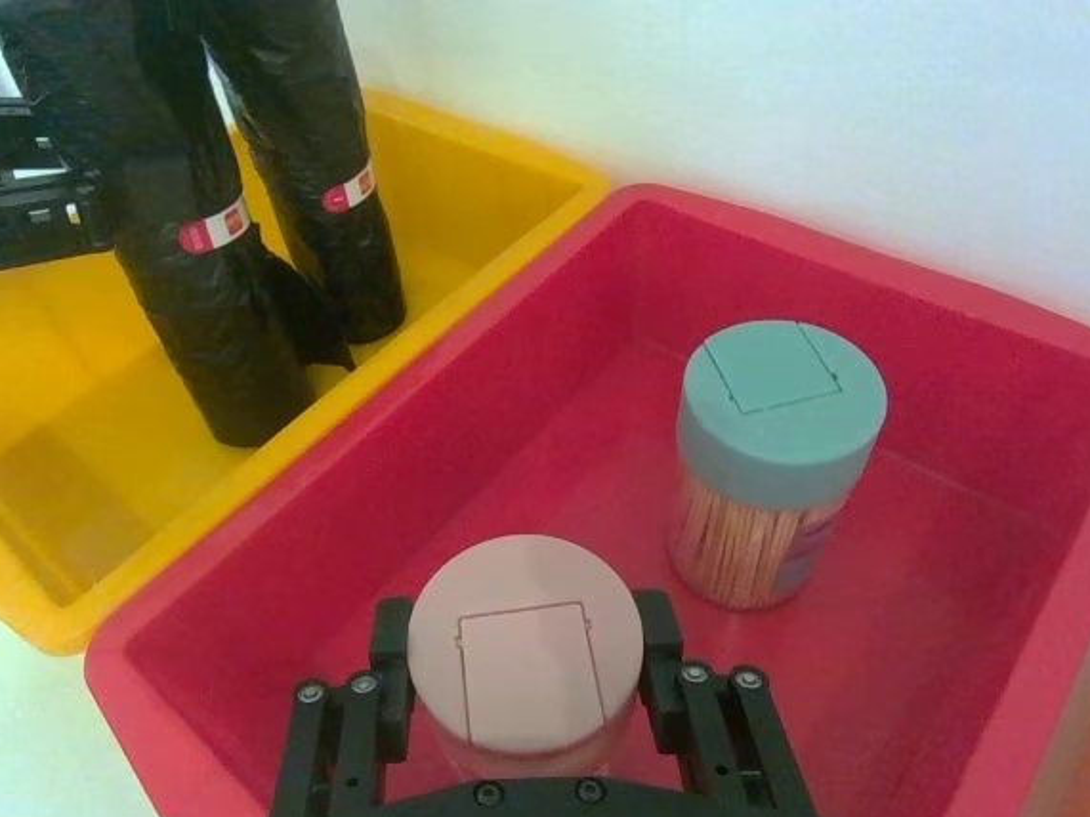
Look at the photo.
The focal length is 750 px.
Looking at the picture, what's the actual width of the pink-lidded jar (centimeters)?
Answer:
About 4.7 cm across.
